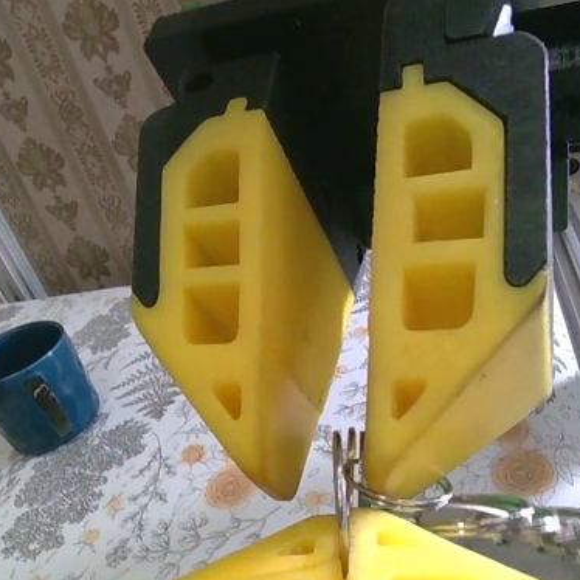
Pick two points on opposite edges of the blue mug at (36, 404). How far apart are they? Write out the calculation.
Physical span ≈ 11.5 cm
Endpoints: (1, 333), (57, 446)
Apparent span = √((57 − 1)² + (446 − 333)²) = 126 px
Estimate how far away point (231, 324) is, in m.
0.107
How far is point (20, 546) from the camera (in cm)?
43.3
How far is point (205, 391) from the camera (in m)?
0.097
